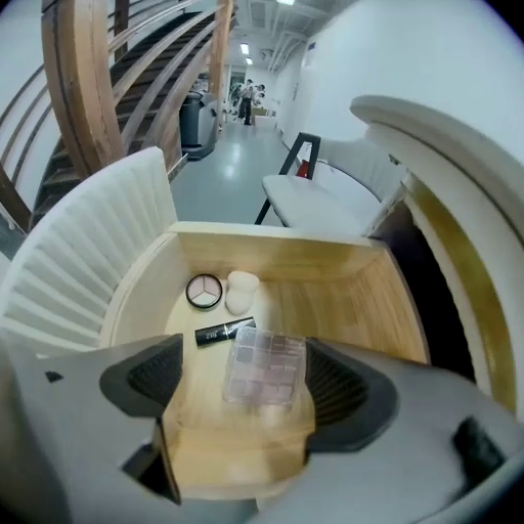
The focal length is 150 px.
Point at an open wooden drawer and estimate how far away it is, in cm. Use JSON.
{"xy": [271, 247], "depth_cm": 16.8}
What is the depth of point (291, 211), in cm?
49.4
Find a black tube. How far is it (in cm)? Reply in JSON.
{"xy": [225, 332], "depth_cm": 18.2}
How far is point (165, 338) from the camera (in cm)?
7.5
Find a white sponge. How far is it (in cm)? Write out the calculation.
Position in the image: (242, 291)
Endpoints: (236, 316), (244, 272)
Size in pixels = √((244 − 236)² + (316 − 272)²) = 45 px
Actual size ≈ 5.7 cm
Depth = focal length × actual size ÷ size in pixels = 150 × 5.7 ÷ 45 = 19.0 cm
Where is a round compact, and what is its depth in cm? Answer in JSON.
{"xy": [205, 291], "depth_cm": 20.6}
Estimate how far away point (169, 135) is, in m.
0.988
